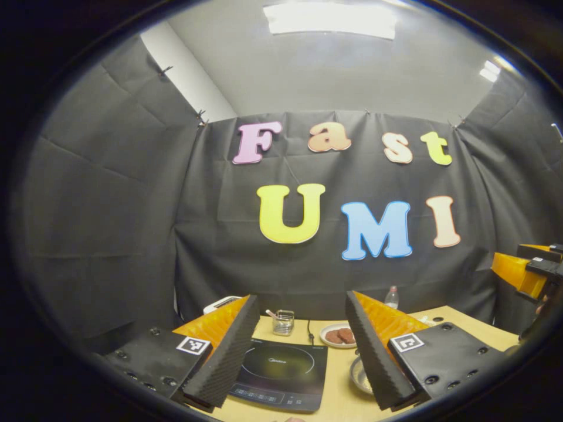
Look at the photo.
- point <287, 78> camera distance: 192 cm
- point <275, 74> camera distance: 184 cm
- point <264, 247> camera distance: 92 cm
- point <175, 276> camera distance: 94 cm
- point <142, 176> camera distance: 81 cm
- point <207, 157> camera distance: 116 cm
